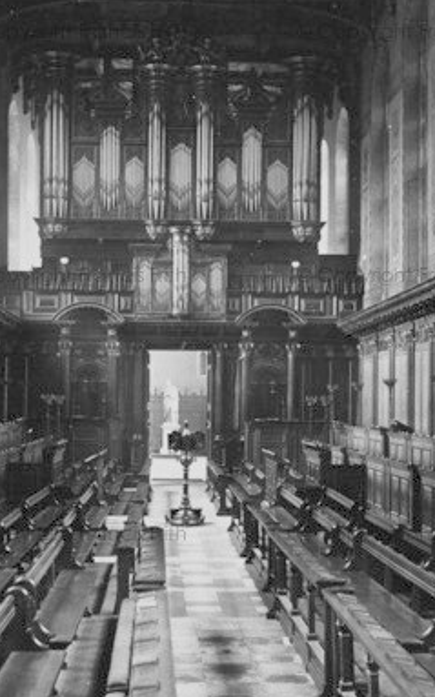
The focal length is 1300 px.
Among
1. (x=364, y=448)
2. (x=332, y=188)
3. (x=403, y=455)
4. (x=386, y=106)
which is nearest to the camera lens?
(x=403, y=455)

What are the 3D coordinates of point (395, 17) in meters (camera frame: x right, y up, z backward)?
(3.35, 6.22, -24.12)

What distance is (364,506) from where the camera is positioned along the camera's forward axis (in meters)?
14.9

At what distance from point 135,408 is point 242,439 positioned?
3.06 meters

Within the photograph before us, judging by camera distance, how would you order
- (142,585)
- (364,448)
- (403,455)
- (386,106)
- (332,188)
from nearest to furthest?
1. (142,585)
2. (403,455)
3. (364,448)
4. (386,106)
5. (332,188)

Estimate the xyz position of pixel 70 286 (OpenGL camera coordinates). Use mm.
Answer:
(-3104, 1306, -27558)

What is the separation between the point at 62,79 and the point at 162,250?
467cm

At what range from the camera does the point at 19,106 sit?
30.7 meters

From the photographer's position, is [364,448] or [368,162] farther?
[368,162]

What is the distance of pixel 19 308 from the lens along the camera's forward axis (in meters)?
27.3

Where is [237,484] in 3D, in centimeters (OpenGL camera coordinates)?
(29, -194, -1869)

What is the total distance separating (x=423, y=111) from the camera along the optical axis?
22.9m

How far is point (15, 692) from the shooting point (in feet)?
17.7

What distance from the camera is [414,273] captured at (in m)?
22.8

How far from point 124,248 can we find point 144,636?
23312 mm

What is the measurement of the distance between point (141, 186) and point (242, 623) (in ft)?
62.1

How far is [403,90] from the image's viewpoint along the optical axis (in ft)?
76.4

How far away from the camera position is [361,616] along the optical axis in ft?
22.8

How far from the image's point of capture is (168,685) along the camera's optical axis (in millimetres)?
4859

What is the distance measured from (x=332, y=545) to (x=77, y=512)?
3762 millimetres

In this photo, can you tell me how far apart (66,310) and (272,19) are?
7825mm

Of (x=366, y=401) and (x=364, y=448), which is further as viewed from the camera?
(x=366, y=401)

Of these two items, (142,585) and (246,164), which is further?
(246,164)
